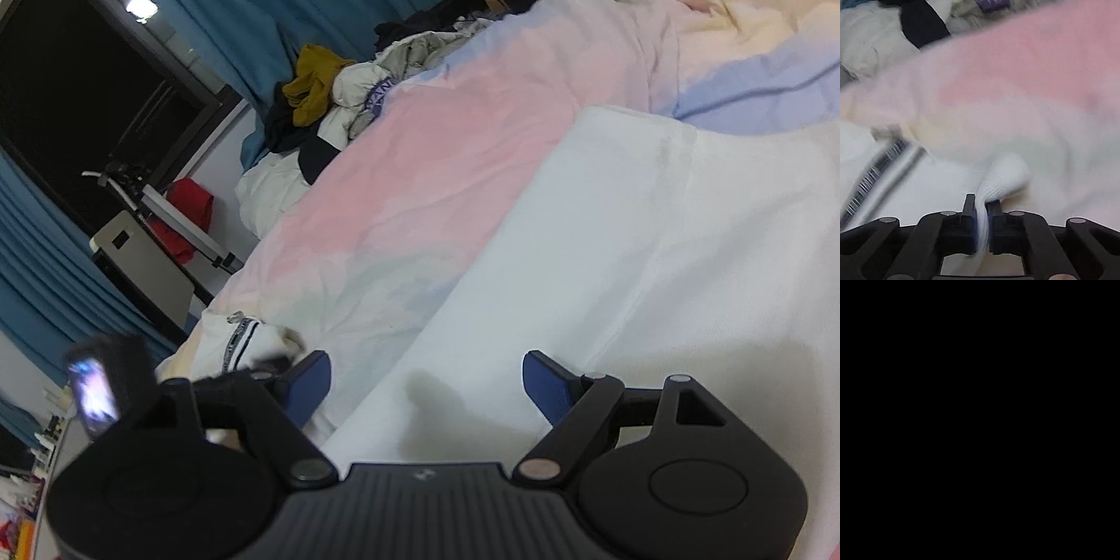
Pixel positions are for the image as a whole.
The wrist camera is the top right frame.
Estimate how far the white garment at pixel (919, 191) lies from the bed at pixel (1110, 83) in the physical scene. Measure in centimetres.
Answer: Roughly 15.7 centimetres.
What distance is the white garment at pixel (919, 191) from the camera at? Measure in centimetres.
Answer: I'd say 15.6 centimetres.
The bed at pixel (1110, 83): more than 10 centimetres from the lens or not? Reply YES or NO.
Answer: YES
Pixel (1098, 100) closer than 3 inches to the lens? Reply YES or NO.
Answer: NO
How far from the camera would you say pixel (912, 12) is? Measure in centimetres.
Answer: I'd say 77.2 centimetres.
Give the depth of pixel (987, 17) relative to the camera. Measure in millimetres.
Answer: Close to 800 millimetres.
